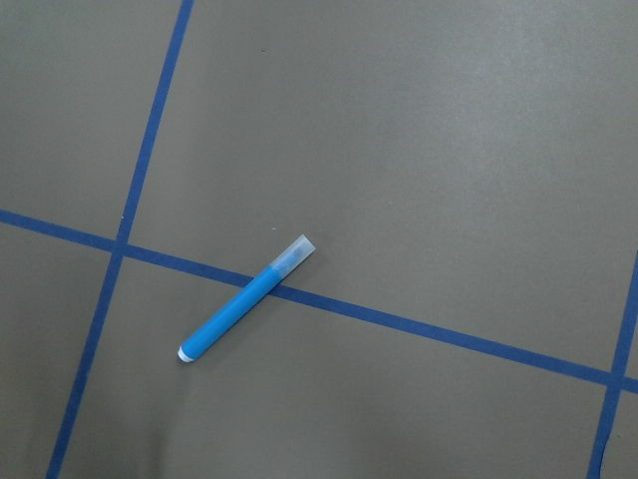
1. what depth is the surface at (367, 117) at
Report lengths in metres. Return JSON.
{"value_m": 0.367}
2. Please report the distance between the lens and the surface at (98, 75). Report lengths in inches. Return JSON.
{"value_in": 15.3}
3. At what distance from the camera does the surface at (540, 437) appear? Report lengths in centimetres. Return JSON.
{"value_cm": 33.7}
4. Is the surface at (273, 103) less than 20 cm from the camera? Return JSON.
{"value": false}
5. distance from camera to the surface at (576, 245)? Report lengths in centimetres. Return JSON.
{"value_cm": 34.7}
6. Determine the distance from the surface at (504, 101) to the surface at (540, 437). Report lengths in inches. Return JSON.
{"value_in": 10.1}
